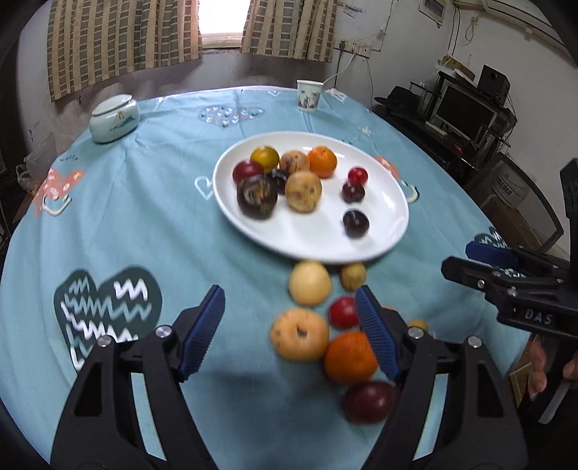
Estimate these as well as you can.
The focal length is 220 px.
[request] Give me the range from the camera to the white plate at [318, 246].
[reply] 23.6 centimeters.
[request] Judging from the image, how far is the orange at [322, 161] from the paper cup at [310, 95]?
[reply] 32.7 centimeters.
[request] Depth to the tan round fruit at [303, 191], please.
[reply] 24.4 centimeters.
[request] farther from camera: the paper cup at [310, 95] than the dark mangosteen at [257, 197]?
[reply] Yep.
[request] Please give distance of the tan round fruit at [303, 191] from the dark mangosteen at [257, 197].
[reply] 5.2 centimeters.
